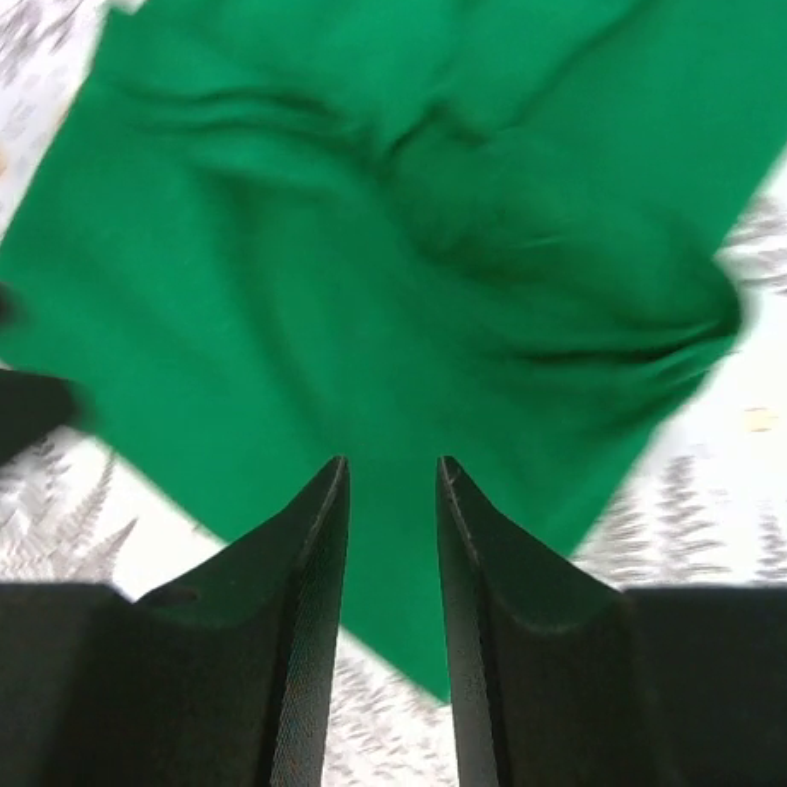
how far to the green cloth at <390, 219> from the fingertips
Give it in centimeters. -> 11.6 centimeters
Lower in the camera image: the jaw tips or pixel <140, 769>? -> pixel <140, 769>
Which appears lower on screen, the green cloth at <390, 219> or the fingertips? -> the fingertips
